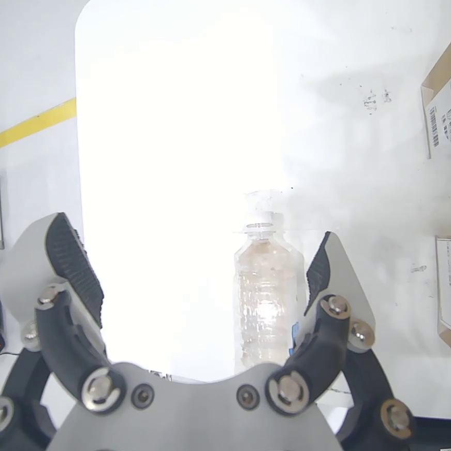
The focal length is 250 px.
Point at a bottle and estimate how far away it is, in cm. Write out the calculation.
Position in the image: (265, 288)
Edges: (235, 291), (296, 291)
Size in the image = 296 − 235 = 61 px
Physical size ≈ 6.9 cm
Distance = focal length × physical size ÷ size in the image = 250 × 6.9 ÷ 61 = 28.3 cm
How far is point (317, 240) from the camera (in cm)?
25.8
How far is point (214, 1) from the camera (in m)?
0.297
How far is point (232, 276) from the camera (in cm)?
29.8
